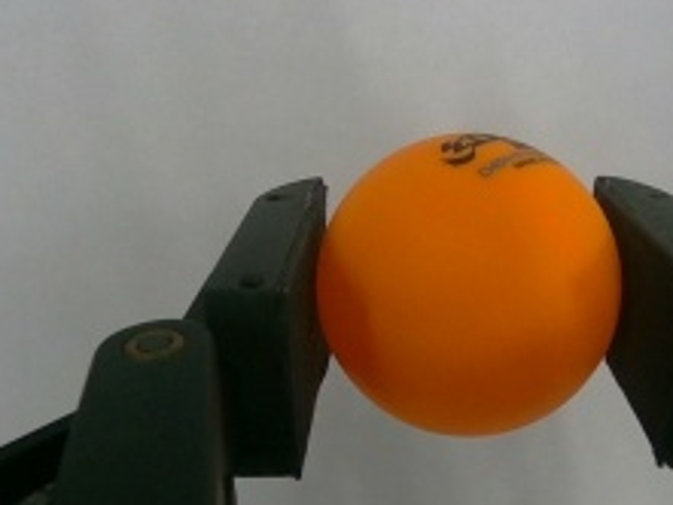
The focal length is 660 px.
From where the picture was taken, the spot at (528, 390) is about 8.5 cm away.
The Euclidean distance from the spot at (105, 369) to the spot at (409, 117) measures 10.2 cm.
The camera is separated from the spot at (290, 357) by 7.9 cm.
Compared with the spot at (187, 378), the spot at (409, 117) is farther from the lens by 8.5 cm.
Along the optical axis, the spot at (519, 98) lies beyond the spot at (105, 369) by 7.8 cm.
